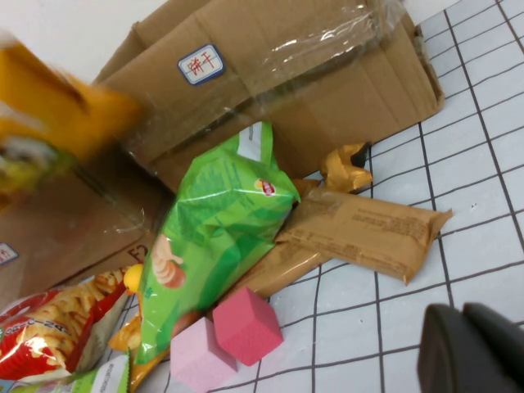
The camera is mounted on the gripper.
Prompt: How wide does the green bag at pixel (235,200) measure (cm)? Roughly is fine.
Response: 8cm

